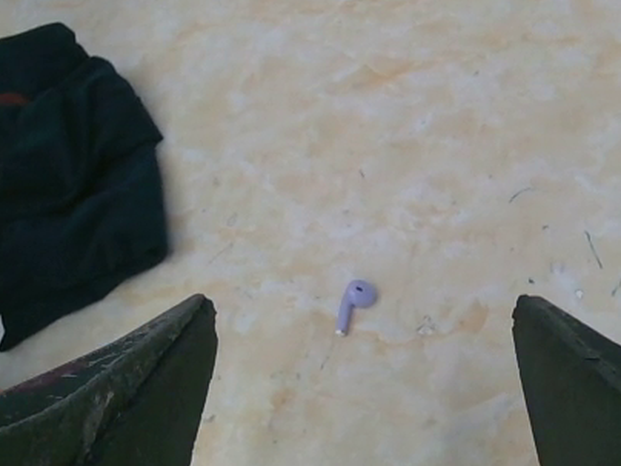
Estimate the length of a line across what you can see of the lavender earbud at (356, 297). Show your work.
Physical size ≈ 2.8 cm
Opposite edges: (336, 322), (369, 283)
Size in the image = √((369 − 336)² + (322 − 283)²) = 51 px
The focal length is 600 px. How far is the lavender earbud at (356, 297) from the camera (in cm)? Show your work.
Depth = focal length × physical size / size in the image = 600 × 2.8 / 51 = 32.9 cm
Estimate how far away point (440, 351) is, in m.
0.32
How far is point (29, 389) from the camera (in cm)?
8.8
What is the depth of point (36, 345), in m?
0.38
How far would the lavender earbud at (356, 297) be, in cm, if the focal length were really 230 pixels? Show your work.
Depth = focal length × physical size / size in the image = 230 × 2.8 / 51 = 12.6 cm
